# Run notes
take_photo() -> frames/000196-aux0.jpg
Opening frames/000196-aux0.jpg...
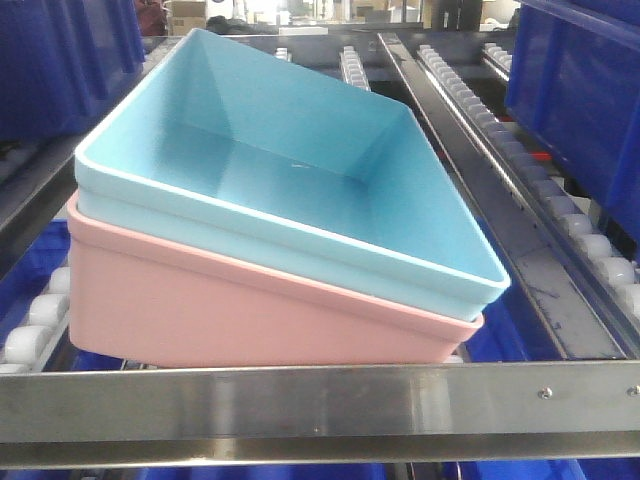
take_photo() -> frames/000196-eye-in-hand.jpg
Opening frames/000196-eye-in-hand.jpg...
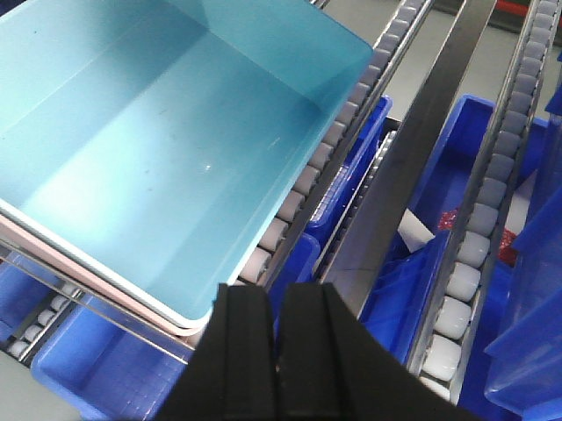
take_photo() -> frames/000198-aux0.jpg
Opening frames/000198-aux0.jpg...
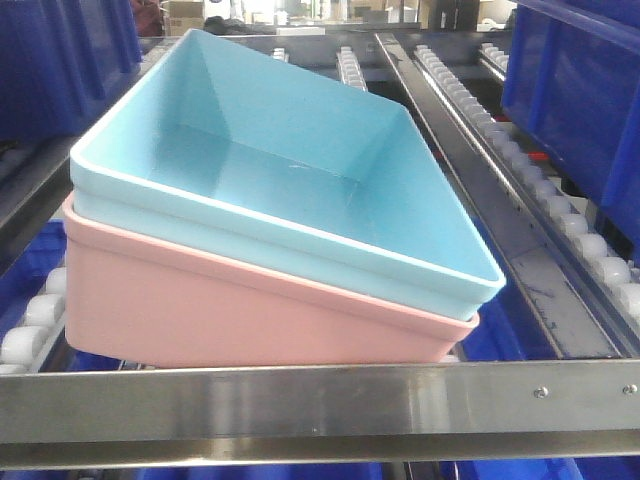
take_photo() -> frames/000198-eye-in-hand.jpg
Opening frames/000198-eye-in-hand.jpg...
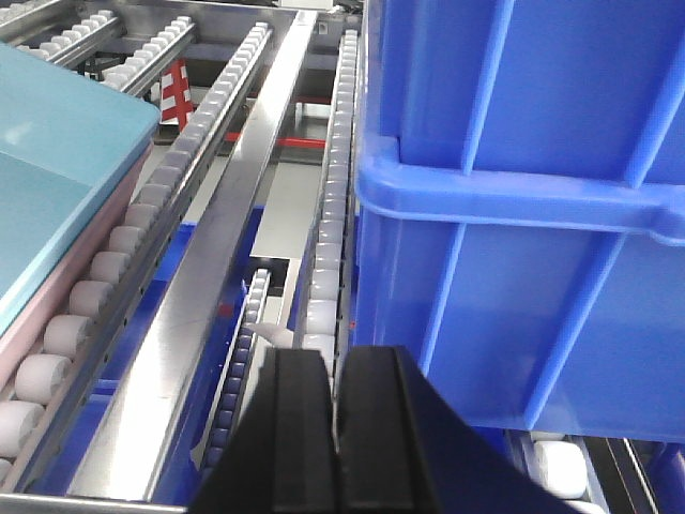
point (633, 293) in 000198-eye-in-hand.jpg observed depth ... 9.4 inches.
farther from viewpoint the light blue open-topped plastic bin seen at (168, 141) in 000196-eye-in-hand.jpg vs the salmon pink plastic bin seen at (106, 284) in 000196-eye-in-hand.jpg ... The light blue open-topped plastic bin.
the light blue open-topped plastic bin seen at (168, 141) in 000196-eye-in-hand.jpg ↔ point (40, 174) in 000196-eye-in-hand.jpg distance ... 4.4 inches.
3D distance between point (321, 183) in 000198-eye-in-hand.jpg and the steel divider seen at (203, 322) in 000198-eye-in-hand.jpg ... 10.3 inches.
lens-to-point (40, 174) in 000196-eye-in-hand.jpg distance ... 14.5 inches.
